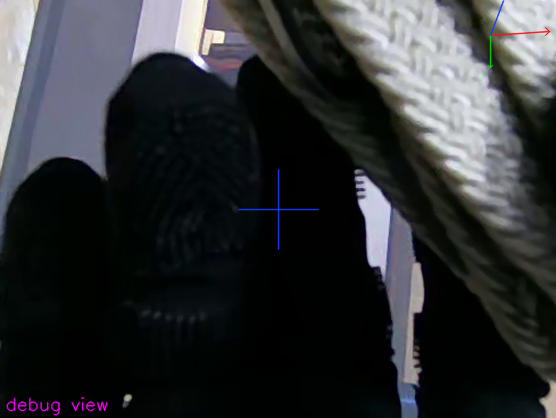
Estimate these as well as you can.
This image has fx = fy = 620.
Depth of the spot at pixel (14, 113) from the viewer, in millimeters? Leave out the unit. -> 478
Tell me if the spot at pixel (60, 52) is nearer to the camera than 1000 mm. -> yes
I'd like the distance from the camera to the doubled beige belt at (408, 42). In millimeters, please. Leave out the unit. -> 82
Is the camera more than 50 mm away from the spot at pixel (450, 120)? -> yes
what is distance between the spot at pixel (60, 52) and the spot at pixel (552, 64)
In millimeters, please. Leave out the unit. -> 460
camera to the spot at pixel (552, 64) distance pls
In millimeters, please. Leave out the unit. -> 86
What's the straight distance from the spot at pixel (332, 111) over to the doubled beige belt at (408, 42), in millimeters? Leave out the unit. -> 15
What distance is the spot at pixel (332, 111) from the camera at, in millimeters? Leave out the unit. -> 91
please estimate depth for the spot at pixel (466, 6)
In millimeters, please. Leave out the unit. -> 84
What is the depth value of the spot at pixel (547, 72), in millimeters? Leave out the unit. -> 86
